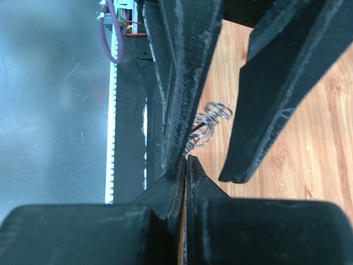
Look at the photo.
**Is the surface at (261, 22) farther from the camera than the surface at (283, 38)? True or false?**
true

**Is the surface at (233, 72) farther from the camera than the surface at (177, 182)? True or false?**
true

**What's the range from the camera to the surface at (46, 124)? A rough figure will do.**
about 17 in

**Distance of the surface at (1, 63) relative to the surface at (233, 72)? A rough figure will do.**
about 17 in

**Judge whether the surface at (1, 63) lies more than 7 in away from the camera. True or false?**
true

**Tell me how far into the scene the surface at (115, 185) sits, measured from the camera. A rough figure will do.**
about 16 in

